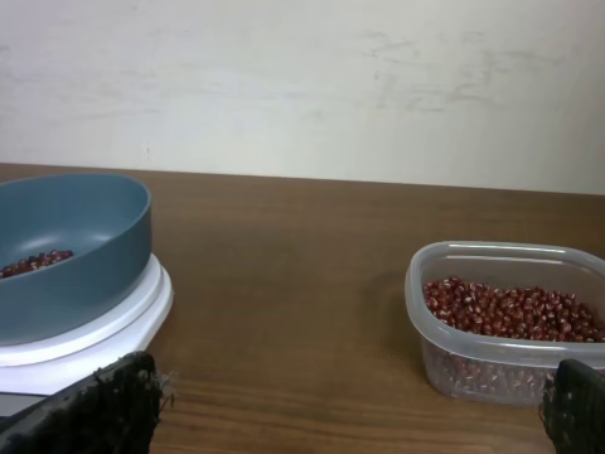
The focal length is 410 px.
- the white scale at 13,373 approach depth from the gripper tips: 5 inches
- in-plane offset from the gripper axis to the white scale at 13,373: left 9 inches; down 5 inches
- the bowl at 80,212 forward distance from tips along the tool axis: 10 inches
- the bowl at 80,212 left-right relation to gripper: left
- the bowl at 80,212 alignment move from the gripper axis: left 10 inches; down 3 inches
